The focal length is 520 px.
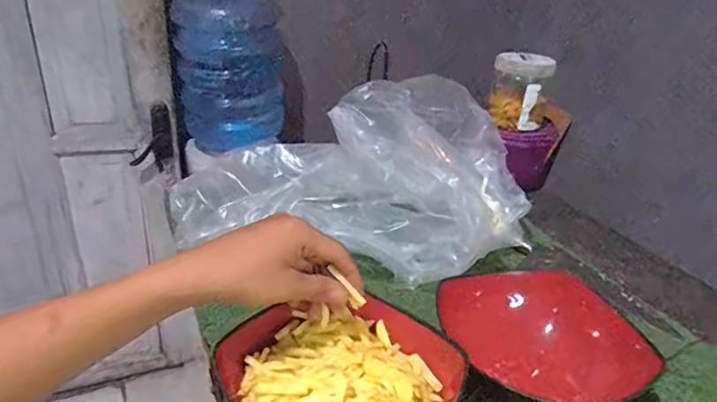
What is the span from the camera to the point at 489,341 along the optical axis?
0.526m

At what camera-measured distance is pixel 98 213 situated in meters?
1.467

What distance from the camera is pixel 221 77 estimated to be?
4.309ft

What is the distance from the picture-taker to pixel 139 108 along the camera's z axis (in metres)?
1.348

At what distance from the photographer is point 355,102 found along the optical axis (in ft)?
2.272

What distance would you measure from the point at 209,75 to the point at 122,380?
106.0cm

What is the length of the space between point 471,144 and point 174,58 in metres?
0.866

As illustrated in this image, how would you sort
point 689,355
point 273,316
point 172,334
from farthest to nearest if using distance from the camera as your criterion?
1. point 172,334
2. point 689,355
3. point 273,316

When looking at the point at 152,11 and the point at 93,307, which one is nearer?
the point at 93,307

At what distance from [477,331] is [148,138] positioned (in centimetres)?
114.2

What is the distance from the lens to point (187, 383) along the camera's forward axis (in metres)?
1.674

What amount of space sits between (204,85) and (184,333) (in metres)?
0.828

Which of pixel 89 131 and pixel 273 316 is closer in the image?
pixel 273 316

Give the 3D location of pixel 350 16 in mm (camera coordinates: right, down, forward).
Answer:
(-21, -512, 1443)

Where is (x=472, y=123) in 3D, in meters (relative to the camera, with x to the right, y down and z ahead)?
(0.158, -0.107, 0.722)

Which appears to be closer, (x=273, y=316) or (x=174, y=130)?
(x=273, y=316)

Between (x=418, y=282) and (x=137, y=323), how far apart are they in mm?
334

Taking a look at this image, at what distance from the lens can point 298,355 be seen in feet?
1.409

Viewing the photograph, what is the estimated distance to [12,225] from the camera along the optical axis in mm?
1430

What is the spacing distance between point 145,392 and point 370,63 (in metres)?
1.258

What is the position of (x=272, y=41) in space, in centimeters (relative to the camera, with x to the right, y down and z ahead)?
(-21.7, -40.3, 131.7)

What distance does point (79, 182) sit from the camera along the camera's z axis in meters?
1.423

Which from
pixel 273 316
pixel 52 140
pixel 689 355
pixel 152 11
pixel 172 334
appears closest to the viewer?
pixel 273 316
